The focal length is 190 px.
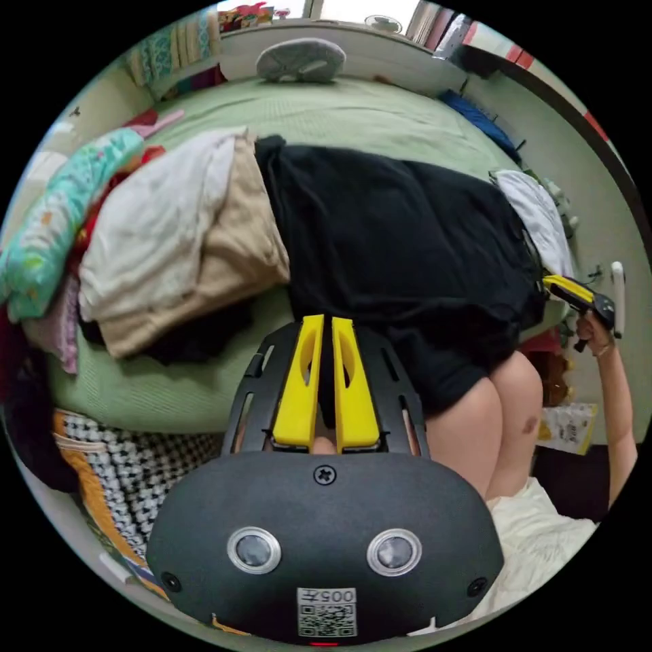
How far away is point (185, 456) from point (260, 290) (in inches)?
19.35

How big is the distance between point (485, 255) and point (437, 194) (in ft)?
0.508

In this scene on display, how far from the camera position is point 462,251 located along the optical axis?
271 mm

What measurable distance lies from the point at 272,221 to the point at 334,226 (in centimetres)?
9.7

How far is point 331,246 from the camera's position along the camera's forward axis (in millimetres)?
229

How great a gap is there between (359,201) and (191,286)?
0.821 feet

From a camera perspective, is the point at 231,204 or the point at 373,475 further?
the point at 231,204

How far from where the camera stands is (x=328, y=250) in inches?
8.95

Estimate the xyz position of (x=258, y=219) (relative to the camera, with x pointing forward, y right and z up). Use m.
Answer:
(0.157, -0.068, 0.107)

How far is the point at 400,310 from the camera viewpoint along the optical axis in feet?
0.763

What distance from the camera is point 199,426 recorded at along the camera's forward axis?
0.719 ft

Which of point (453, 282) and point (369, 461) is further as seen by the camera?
point (453, 282)

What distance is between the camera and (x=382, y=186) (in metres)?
0.250

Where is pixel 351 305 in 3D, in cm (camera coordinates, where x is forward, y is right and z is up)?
(22.8, 2.7, 3.0)

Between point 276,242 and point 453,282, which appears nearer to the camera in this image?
point 276,242

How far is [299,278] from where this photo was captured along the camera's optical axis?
0.221 meters

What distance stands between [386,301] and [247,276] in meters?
0.164

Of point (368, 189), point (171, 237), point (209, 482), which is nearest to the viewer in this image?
point (209, 482)

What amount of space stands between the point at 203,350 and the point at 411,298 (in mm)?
258

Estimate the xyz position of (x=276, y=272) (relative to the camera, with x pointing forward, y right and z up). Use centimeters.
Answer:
(18.2, -5.3, 5.9)

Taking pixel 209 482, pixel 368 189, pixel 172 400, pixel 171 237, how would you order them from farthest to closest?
pixel 368 189 → pixel 172 400 → pixel 171 237 → pixel 209 482

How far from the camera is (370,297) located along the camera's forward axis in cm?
23.2

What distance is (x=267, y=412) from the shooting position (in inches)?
2.71
